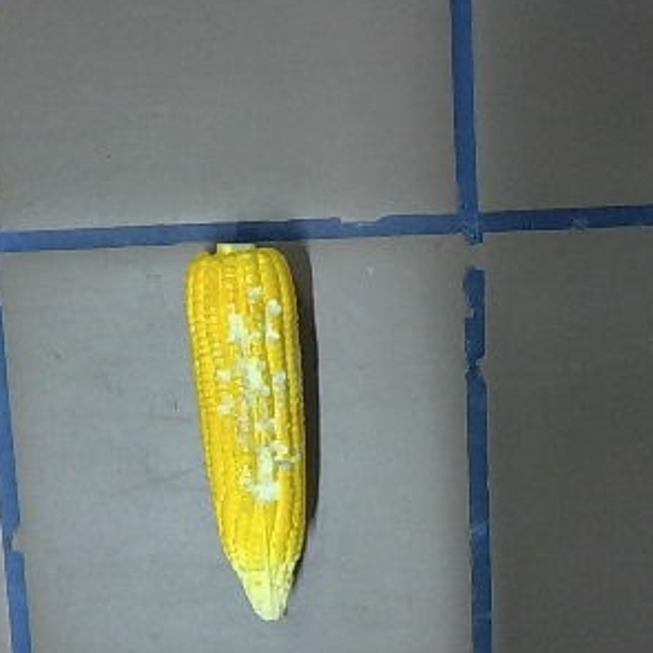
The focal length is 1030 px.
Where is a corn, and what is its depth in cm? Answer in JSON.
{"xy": [242, 322], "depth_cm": 45.6}
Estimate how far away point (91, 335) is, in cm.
50.7
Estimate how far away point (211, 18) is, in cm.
48.2
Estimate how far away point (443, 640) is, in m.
0.526
